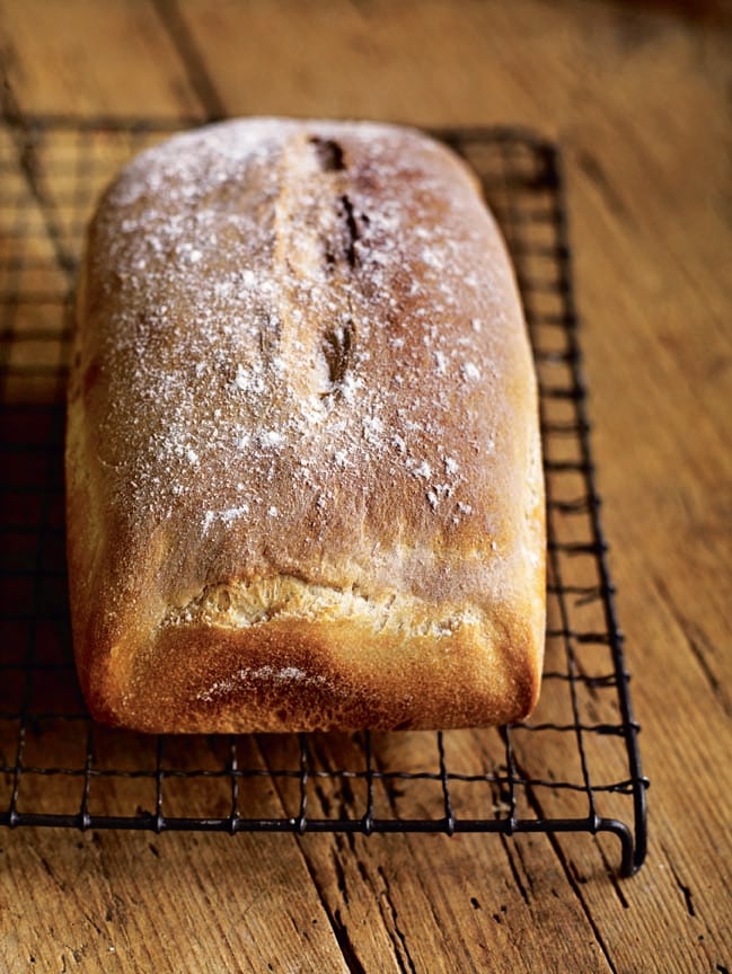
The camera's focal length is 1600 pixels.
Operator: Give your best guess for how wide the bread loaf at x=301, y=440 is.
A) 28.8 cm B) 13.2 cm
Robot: B
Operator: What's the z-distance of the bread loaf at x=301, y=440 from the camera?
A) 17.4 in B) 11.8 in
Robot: A
